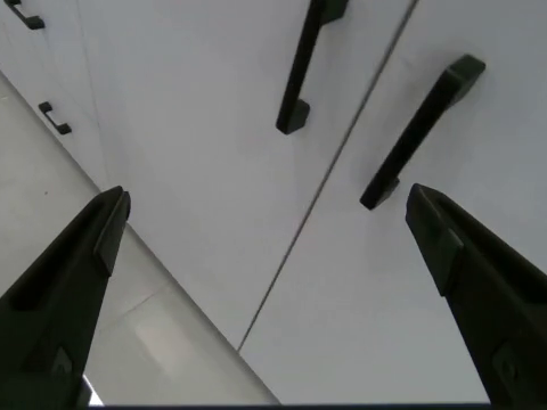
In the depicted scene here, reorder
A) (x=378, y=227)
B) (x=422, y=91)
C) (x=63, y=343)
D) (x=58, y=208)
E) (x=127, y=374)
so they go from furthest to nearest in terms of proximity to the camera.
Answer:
(x=58, y=208) → (x=127, y=374) → (x=378, y=227) → (x=422, y=91) → (x=63, y=343)

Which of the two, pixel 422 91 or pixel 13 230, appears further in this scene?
pixel 13 230

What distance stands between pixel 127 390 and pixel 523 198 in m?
0.698

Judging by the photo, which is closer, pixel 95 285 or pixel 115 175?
pixel 95 285

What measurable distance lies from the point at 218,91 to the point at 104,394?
0.601 m

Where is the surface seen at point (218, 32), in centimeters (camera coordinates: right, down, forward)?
(-5.0, -15.1, 31.9)

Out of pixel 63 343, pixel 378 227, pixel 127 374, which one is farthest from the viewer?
pixel 127 374

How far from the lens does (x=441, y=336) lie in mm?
297

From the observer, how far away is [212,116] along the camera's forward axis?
0.388 metres

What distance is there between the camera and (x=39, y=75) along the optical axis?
0.773 metres

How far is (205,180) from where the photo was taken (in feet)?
1.541

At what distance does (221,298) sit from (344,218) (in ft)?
1.227

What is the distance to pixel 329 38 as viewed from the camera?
0.801 ft

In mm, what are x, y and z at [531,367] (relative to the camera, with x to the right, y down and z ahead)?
(49, 31, 75)

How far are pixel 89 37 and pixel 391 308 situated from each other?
1.755 ft

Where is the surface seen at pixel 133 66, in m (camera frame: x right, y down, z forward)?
(-0.185, -0.182, 0.469)

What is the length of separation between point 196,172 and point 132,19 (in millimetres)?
196

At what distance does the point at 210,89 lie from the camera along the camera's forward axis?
36.7cm

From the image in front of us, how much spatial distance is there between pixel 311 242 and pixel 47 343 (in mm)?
303

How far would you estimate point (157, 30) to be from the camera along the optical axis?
0.388 metres

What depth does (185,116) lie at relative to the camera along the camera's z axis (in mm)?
431

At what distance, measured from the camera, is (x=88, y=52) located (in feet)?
1.792

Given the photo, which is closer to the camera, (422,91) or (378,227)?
(422,91)
